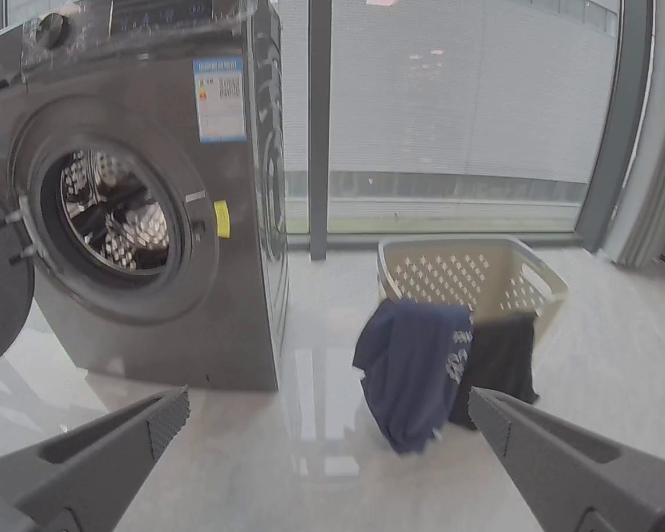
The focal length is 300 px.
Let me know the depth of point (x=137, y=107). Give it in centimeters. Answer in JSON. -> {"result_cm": 33.5}
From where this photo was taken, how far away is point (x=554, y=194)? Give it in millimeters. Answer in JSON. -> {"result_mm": 1328}
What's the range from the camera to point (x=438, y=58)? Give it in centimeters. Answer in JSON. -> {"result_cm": 95.8}
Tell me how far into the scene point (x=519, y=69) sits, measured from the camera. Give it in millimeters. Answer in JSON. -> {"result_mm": 982}
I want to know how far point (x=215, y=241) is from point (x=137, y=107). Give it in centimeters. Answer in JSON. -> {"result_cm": 23.3}
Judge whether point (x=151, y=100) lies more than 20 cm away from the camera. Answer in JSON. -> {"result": true}
